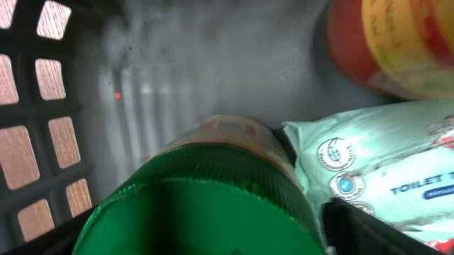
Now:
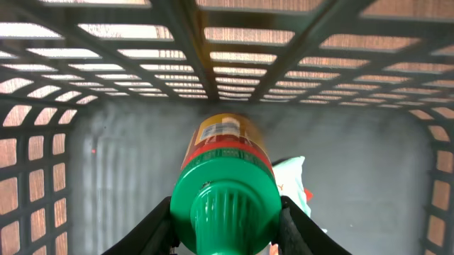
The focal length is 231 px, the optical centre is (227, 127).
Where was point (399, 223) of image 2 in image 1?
out of view
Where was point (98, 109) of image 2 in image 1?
[113, 15]
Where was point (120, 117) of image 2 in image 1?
[153, 24]
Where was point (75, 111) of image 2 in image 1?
[68, 12]
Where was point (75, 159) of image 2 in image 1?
[89, 110]
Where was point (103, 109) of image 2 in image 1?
[121, 13]
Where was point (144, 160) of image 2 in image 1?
[206, 99]
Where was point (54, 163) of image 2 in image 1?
[51, 118]
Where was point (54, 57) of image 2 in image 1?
out of view
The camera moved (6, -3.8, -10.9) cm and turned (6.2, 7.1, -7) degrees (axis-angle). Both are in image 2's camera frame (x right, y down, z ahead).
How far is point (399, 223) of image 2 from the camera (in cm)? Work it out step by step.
Match in image 1: out of view, so can't triangulate
Depth ~ 23.9 cm
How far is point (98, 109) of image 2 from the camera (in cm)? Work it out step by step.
Match in image 1: (113, 15)
Lens distortion: small
Without the rotation = (113, 15) rotated by (-6.2, -7.1, 7) degrees = (96, 23)
Disparity in y = 23 - 109 = -86 px
Pixels from centre = 23 - 127 = -104 px
Depth = (focal length * move down - pixels from centre * move ahead) / disparity = (231 * (-3.8) - (-104) * (-10.9)) / (-86) = (-877.8 - 1133.6) / (-86) = -2011.4 / (-86) = 23.4 cm
